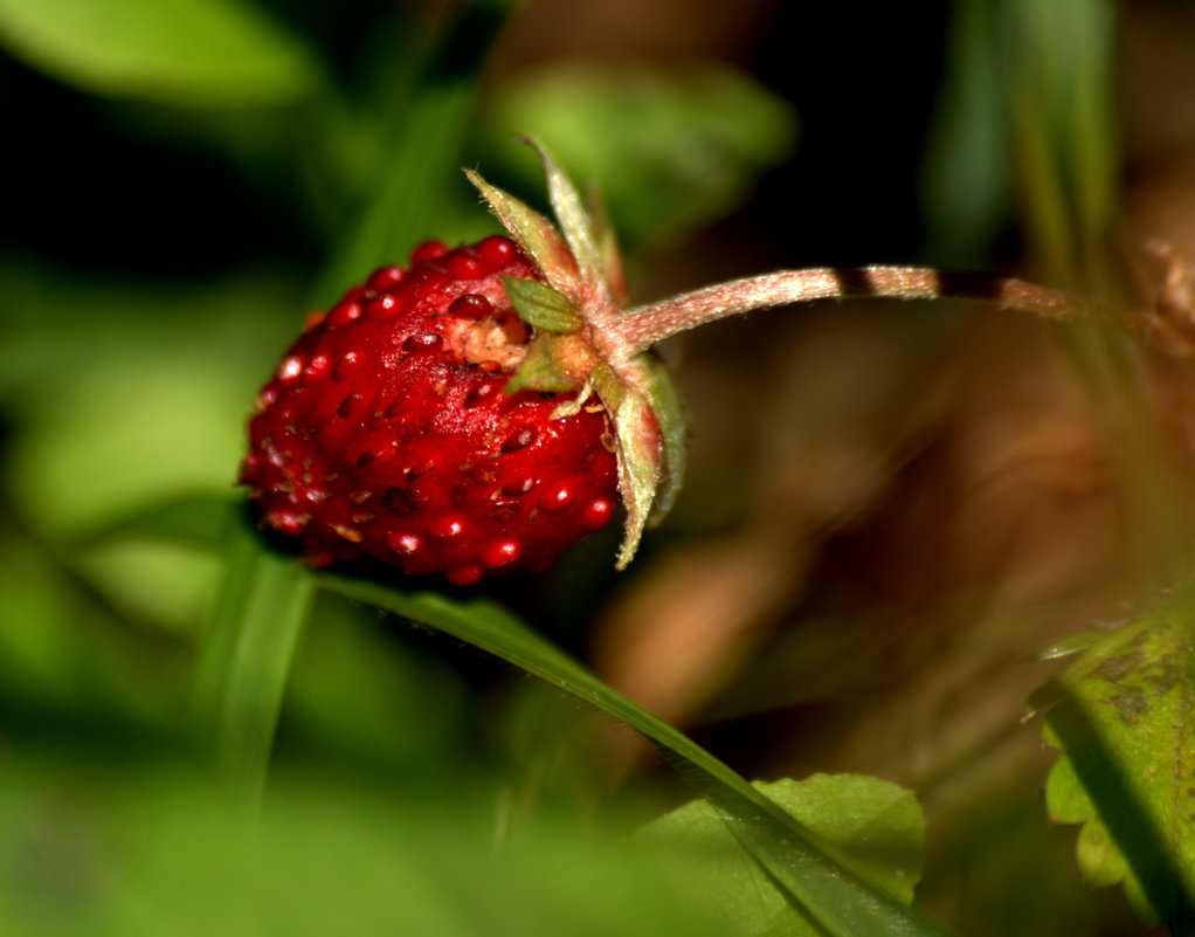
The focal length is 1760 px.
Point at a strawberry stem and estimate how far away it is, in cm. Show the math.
Location: (841, 288)
Opposite edges: (612, 324), (1121, 317)
Apparent size = √((1121 − 612)² + (324 − 317)²) = 509 px
Real size ≈ 1.8 cm
Distance from the camera = focal length × real size ÷ apparent size = 1760 × 1.8 ÷ 509 = 6.2 cm
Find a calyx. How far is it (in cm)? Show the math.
Location: (591, 344)
Opposite edges: (526, 140), (662, 516)
Apparent size = √((662 − 526)² + (516 − 140)²) = 400 px
Real size ≈ 1.4 cm
Distance from the camera = focal length × real size ÷ apparent size = 1760 × 1.4 ÷ 400 = 6.2 cm
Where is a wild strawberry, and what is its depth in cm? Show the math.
Location: (509, 392)
Opposite edges: (240, 476), (1077, 302)
Apparent size = √((1077 − 240)² + (476 − 302)²) = 855 px
Real size ≈ 3.0 cm
Distance from the camera = focal length × real size ÷ apparent size = 1760 × 3.0 ÷ 855 = 6.2 cm
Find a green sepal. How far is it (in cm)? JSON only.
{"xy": [631, 452], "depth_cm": 6.1}
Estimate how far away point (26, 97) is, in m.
0.098
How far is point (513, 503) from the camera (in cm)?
6.1
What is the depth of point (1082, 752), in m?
0.059
